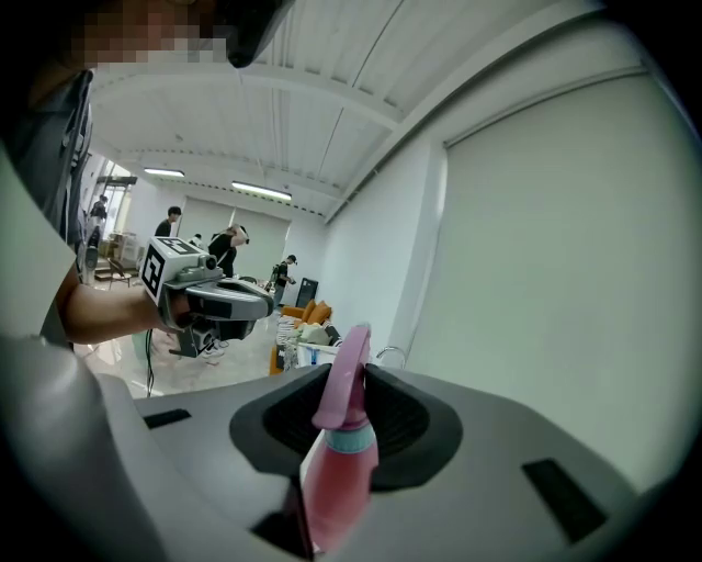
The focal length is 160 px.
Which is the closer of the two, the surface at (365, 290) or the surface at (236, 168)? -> the surface at (365, 290)
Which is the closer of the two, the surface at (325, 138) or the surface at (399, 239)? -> the surface at (399, 239)
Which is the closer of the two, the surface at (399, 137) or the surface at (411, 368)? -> the surface at (411, 368)
